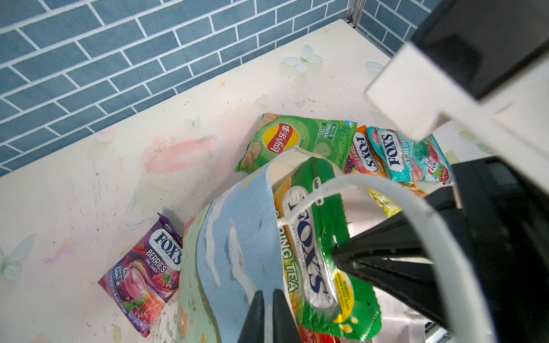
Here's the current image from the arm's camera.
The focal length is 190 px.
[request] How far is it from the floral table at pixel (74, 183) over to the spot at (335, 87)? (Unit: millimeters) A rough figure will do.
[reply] 692 millimeters
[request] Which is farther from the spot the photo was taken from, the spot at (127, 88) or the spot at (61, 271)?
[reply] The spot at (127, 88)
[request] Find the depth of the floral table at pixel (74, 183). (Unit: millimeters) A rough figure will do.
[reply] 454 millimeters
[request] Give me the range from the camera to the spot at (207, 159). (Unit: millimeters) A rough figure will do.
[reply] 460 millimeters
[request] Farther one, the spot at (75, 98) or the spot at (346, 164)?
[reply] The spot at (75, 98)
